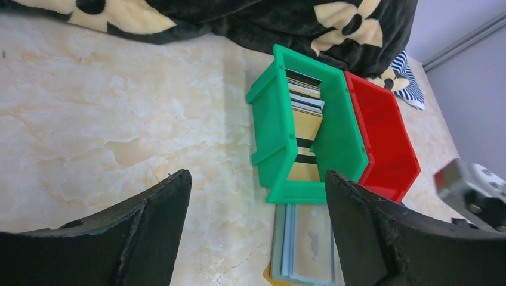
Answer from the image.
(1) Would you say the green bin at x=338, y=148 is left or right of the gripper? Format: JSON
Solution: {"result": "right"}
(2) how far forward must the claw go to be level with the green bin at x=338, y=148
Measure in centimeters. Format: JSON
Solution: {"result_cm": 13.5}
